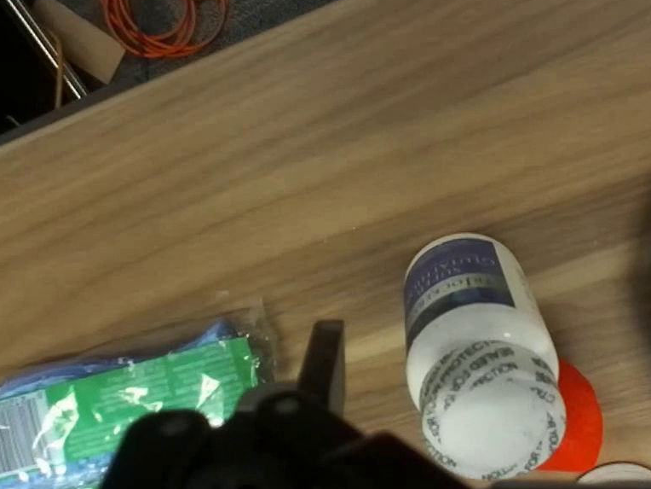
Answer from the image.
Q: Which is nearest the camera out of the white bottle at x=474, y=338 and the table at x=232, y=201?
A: white bottle
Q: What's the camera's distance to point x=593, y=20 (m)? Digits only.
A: 0.195
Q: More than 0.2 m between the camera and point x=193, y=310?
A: Yes.
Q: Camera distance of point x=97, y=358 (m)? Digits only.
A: 0.262
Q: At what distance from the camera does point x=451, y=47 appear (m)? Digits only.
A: 0.204
